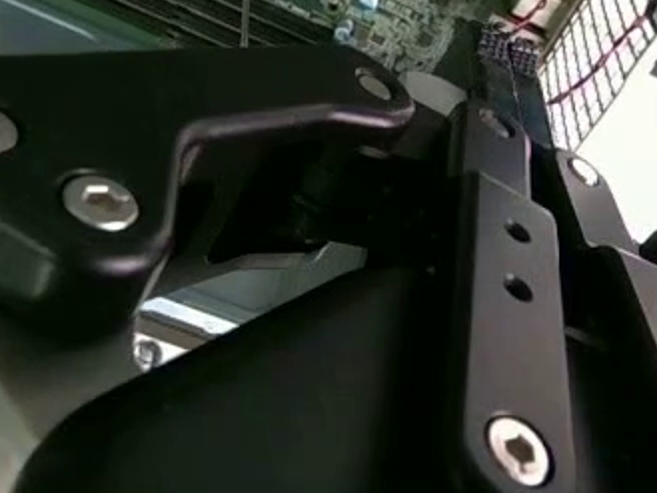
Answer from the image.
* **shallower of the point at (32, 260) and the point at (386, 16):** point at (32, 260)
* **the point at (360, 2) observed depth (cm):** 34.6
* **estimated depth of the point at (634, 304) (cm):** 9.6
* **range the point at (246, 108) to the point at (32, 260) (cm):** 3.6
* **the point at (154, 144) distance from lens (cm):** 8.6
* **the point at (314, 26) depth value (cm):** 35.6
